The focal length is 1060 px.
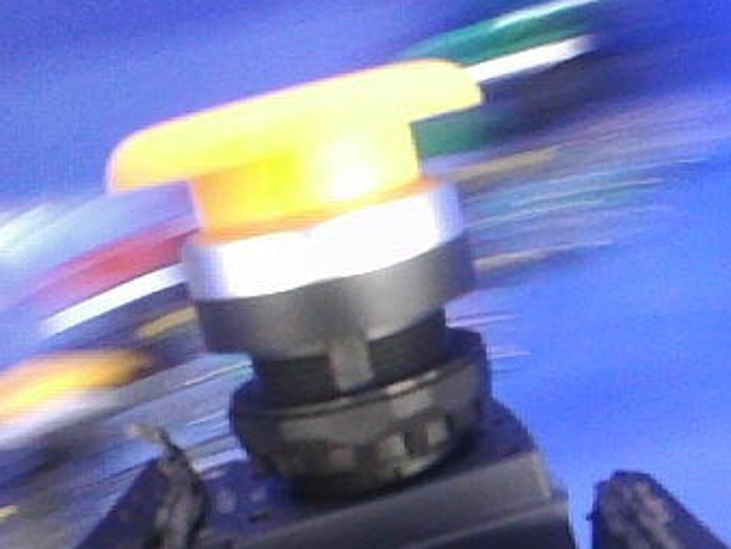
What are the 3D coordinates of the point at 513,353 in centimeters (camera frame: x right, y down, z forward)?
(4.6, 2.4, 32.6)

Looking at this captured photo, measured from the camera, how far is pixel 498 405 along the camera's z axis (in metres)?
0.111

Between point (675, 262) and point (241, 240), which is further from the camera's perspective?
point (675, 262)

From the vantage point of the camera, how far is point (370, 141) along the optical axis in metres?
0.101

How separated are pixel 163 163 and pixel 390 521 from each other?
0.040m

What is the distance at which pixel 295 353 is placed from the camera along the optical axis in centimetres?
10.0

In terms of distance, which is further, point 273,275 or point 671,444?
point 671,444

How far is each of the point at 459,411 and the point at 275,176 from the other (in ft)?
0.094

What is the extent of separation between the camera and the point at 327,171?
3.92 inches

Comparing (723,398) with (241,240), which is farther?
(723,398)

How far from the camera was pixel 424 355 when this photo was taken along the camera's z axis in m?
0.103

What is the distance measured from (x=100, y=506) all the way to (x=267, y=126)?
20.6 centimetres

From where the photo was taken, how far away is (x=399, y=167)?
10.3cm

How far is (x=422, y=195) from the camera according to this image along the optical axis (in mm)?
101

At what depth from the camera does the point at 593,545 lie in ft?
0.337

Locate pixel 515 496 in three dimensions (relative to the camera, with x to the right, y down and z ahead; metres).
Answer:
(0.014, 0.021, 0.098)

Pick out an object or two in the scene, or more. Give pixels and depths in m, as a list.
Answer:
- yellow button (331, 284): 0.098 m
